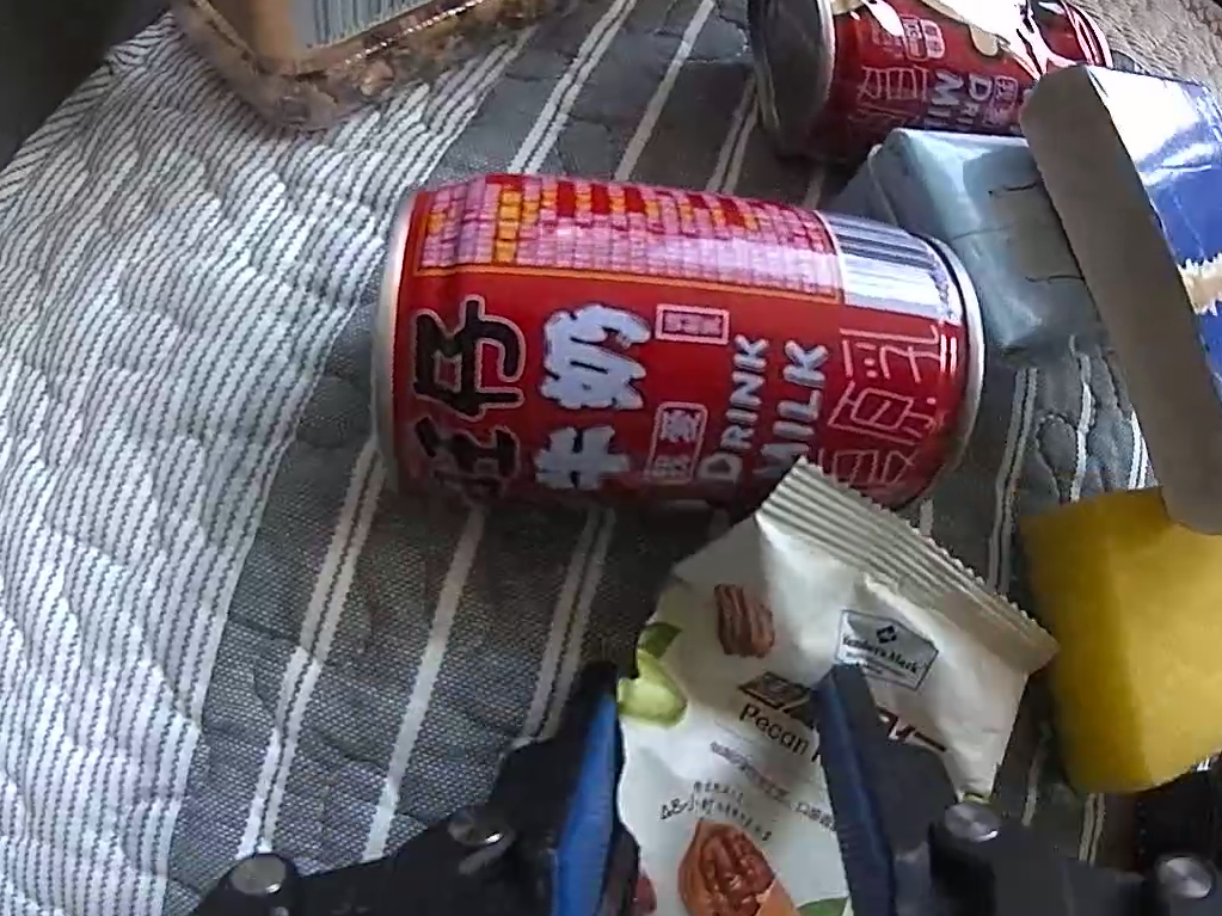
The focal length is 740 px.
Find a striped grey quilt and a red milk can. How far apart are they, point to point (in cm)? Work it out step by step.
Striped grey quilt: pixel (96, 467), depth ≈ 10.3 cm
Red milk can: pixel (668, 374), depth ≈ 9.2 cm
Gap in the image plane ≈ 11.4 cm
Depth gap = 10.3 − 9.2 = 1.1 cm
Distance = √(gap in the image plane² + depth gap²) = √(11.4² + 1.1²) = 11.5 cm
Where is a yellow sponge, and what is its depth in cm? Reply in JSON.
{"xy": [1170, 635], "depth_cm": 12.5}
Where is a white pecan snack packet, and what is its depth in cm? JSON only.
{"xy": [753, 827], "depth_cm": 10.5}
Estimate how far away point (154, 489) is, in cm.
10.8
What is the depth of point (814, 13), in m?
0.121
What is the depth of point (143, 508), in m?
0.107
